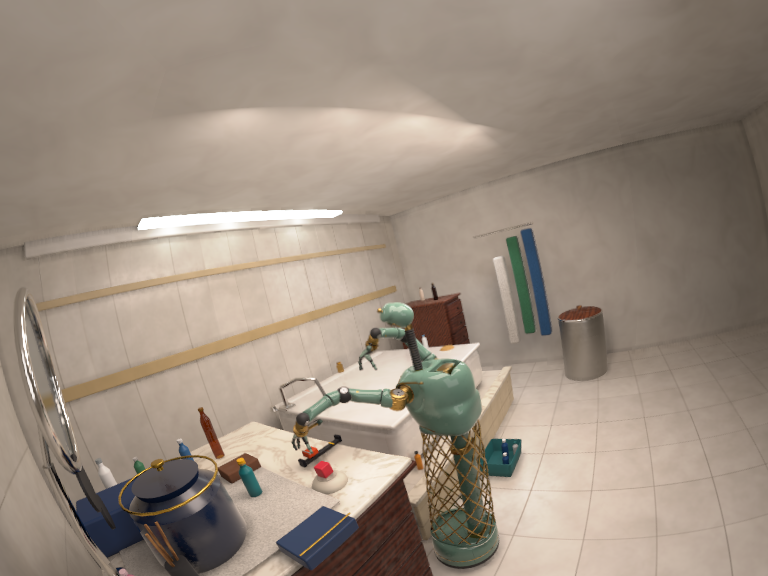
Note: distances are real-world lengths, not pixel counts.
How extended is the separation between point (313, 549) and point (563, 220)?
165.36 inches

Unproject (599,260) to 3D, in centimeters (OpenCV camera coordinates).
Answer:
(273.5, -34.9, 346.2)

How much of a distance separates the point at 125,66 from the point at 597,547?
9.900 ft

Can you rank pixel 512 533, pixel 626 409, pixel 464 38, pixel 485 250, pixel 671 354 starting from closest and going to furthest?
pixel 464 38
pixel 512 533
pixel 626 409
pixel 671 354
pixel 485 250

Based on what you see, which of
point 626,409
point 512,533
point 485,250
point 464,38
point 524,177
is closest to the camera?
point 464,38

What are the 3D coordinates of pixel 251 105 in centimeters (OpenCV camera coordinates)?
(-59.9, -82.4, 121.4)

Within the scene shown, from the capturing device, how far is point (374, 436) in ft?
6.535

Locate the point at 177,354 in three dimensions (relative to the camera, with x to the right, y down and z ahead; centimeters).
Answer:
(-168.8, 54.3, 223.1)

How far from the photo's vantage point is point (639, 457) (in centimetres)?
161.4

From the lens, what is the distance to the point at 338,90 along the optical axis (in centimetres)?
130.8

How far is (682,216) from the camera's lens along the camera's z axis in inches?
105.93

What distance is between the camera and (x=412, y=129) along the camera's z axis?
6.453 feet

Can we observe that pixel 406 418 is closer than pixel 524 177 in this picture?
Yes

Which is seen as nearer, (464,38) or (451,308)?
(464,38)

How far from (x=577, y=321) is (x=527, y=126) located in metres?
2.120

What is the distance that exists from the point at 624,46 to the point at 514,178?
2934mm

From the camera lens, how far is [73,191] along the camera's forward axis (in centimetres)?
115.0

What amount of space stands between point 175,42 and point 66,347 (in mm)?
2220

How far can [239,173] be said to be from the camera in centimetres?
191.8

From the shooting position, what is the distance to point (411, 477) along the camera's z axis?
6.208ft

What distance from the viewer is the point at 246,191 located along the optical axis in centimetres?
229.4

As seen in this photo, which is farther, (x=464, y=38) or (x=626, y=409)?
(x=626, y=409)

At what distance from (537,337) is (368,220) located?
292.3cm
